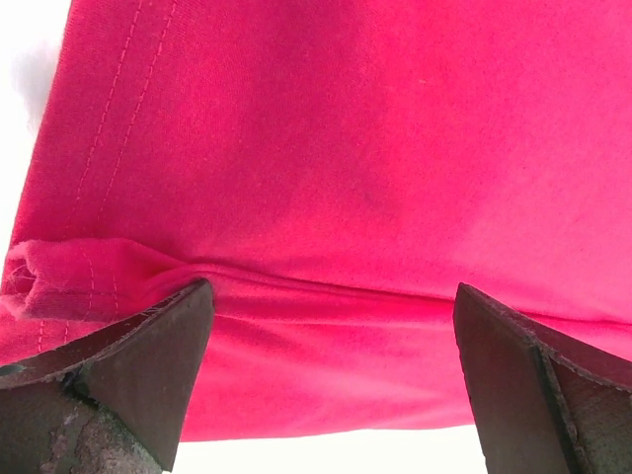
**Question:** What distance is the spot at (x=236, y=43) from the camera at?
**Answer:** It's 117 millimetres away.

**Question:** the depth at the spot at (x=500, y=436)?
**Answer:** 105 millimetres from the camera.

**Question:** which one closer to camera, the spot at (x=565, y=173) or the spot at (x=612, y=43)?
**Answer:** Going with the spot at (x=612, y=43).

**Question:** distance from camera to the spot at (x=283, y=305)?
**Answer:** It's 164 millimetres away.

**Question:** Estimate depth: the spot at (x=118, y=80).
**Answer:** I'd say 113 millimetres.

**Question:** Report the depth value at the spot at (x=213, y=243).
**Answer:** The camera is 145 millimetres from the spot at (x=213, y=243).

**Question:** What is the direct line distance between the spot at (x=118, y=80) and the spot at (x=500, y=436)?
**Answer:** About 134 millimetres.

